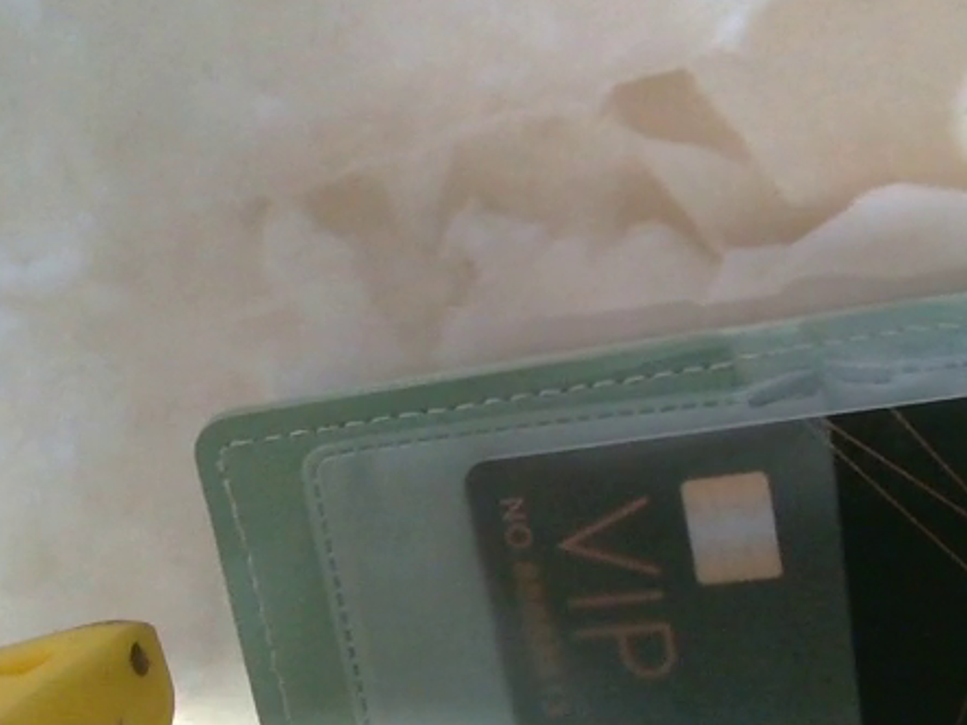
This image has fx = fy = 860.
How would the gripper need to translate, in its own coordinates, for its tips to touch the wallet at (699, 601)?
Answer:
Right by 0.4in, up by 0.4in, back by 0.1in.
